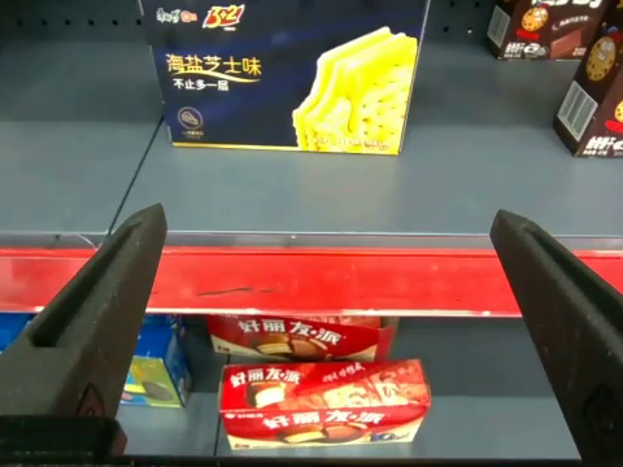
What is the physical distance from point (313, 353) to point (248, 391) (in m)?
0.119

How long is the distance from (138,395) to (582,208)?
537mm

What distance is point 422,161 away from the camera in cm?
31.1

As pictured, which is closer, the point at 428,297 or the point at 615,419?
the point at 615,419

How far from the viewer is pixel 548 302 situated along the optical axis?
0.097 m

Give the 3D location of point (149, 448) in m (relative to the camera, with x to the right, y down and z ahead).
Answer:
(-0.207, 0.276, 0.537)

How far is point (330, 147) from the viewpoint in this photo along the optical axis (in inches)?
12.48

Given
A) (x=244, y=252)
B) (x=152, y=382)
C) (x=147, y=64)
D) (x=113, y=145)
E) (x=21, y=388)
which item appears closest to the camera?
(x=21, y=388)

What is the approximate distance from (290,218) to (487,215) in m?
0.123

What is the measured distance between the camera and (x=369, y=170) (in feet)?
0.998

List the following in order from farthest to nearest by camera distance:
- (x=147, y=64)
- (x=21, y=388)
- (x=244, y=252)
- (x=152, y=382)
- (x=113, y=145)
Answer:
(x=152, y=382) > (x=147, y=64) > (x=113, y=145) > (x=244, y=252) > (x=21, y=388)

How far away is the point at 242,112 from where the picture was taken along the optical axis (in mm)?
299

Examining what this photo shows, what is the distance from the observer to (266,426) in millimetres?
501

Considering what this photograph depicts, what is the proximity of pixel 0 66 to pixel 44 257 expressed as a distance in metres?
0.273

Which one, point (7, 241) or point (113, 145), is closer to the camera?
point (7, 241)

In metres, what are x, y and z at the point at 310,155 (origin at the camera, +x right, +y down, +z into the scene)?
(-0.001, -0.059, 0.317)

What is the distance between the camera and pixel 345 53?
0.271 m

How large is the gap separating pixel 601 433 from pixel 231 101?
0.895 feet

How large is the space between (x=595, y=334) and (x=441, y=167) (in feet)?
0.776

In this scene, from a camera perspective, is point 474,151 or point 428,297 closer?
point 428,297

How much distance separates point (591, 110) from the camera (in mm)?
291

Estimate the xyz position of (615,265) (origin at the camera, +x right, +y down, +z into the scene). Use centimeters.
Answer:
(17.6, 1.8, 24.7)

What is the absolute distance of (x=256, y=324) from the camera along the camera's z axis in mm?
570
